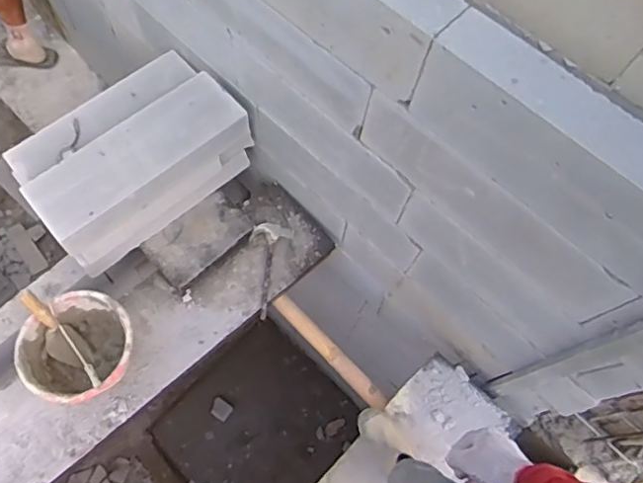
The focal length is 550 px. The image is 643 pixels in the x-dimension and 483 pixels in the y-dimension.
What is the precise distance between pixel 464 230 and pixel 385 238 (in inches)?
12.65

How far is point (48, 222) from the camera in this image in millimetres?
1287

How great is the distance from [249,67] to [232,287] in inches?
24.21

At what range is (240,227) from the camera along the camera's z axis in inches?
63.62

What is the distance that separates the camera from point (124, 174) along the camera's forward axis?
136.5 centimetres

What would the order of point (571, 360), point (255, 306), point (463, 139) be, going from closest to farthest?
point (463, 139) → point (571, 360) → point (255, 306)

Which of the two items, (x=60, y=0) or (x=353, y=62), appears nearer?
(x=353, y=62)

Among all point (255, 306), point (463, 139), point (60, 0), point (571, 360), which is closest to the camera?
point (463, 139)

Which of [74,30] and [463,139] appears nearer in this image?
[463,139]

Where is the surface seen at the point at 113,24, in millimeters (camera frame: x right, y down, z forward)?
(-739, -771, 1885)

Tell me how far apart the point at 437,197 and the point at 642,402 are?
69.5cm

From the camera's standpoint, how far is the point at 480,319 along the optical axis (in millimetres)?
1366

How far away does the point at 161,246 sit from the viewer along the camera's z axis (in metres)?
1.578

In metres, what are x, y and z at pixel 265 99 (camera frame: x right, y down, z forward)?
(-0.149, -0.372, 1.423)

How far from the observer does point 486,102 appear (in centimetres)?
87.4

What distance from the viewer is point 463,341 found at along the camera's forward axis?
1529 millimetres

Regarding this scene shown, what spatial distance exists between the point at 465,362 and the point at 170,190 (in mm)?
958

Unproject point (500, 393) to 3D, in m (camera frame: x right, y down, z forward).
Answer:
(0.474, 0.406, 1.516)

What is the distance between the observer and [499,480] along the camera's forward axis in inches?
27.20

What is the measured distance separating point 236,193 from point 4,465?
110.2cm

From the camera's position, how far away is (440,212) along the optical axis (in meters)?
1.192

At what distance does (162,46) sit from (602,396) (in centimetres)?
150.6

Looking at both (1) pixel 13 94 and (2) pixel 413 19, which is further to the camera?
(1) pixel 13 94
